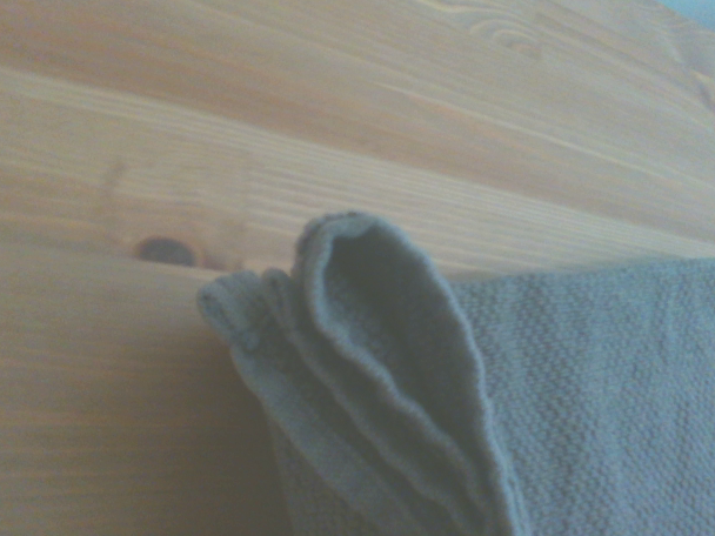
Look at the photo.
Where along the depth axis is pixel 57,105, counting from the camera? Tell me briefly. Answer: Pixel 57,105 has a depth from the camera of 22.9 cm.
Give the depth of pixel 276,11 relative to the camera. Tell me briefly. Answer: Seen from the camera, pixel 276,11 lies at a depth of 29.0 cm.
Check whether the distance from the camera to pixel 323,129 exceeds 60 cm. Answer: No.
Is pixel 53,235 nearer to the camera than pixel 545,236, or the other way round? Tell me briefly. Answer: Between pixel 545,236 and pixel 53,235, the one that comes first in depth is pixel 53,235.
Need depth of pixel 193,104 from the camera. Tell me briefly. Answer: The estimated depth of pixel 193,104 from the camera is 25.7 cm.
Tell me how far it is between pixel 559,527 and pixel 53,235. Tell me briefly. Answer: In the real scene, pixel 559,527 and pixel 53,235 are separated by 20.6 cm, point to point.
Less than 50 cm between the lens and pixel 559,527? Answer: Yes.
